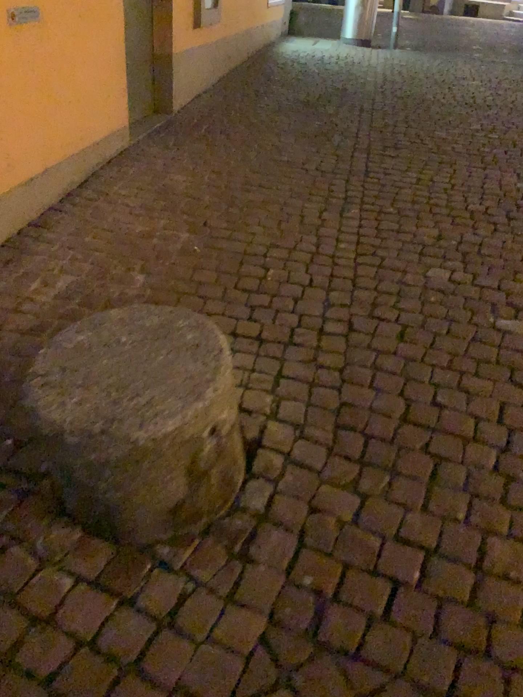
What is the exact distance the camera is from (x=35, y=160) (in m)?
2.73

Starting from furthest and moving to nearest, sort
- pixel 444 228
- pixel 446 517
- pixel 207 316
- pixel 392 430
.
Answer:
pixel 444 228 → pixel 207 316 → pixel 392 430 → pixel 446 517

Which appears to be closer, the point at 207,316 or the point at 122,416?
the point at 122,416

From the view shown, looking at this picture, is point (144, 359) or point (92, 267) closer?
point (144, 359)

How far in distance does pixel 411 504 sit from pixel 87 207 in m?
2.19

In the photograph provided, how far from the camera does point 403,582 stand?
1.35 m

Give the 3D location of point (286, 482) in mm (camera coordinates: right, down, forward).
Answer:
(70, 388, 1591)

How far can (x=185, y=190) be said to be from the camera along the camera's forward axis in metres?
3.24

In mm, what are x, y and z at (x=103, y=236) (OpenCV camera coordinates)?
(-727, -482, 2678)

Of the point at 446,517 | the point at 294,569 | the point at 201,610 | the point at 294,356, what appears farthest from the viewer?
the point at 294,356

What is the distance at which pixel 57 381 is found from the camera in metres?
1.30

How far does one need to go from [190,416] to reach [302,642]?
1.76 ft

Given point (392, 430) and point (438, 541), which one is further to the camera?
point (392, 430)

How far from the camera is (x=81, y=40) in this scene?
2980mm

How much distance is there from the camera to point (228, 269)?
254 centimetres

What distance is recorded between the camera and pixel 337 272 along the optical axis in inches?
103

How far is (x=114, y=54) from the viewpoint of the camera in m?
3.43

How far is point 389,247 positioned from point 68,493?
79.4 inches

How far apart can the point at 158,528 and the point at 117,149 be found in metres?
2.89

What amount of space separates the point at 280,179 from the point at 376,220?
2.44 ft

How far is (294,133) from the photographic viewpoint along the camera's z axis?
454cm

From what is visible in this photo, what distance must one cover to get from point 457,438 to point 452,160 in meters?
2.94

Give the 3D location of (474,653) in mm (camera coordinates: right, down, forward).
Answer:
(450, 658, 1217)
